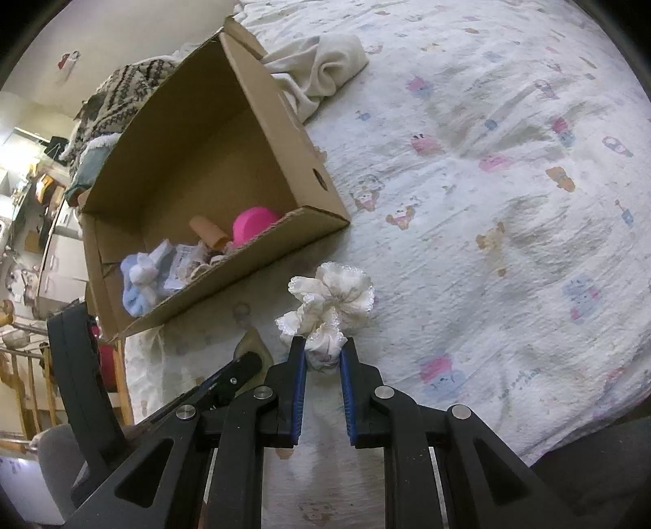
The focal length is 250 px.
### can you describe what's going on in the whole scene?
a black two-fingered gripper is reaching toward a shiny white bunched-up piece of fabric on a white sheet with faded cartoon prints. an open cardboard box with a few small items, including something bright pink, sits to the left. a cluttered room with wooden furniture shows in the background.

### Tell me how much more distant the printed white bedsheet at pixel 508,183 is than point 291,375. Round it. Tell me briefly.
It's 1 in farther away.

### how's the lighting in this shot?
it's fairly dim and soft indoors, with a brighter patch over at the left edge.

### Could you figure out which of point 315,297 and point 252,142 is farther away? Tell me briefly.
Point 252,142 is the more distant one.

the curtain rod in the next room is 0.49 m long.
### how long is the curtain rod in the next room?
0.49 m

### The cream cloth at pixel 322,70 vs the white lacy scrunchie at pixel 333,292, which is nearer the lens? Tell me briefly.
The white lacy scrunchie is the nearer one.

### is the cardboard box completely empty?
no, there are things in it

